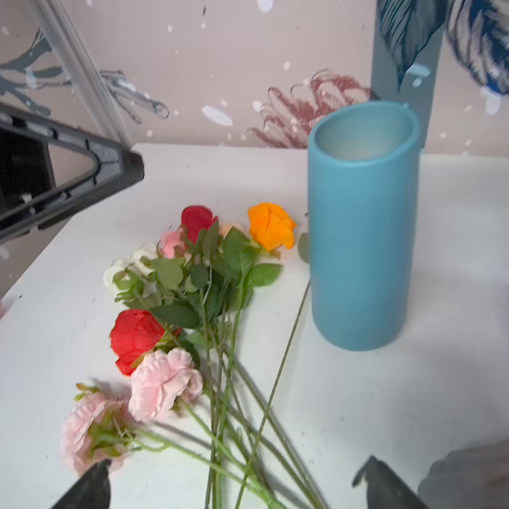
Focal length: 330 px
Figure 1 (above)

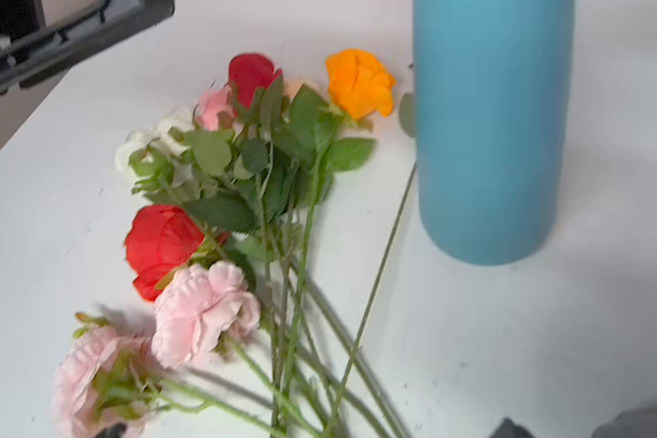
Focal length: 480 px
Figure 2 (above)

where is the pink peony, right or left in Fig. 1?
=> left
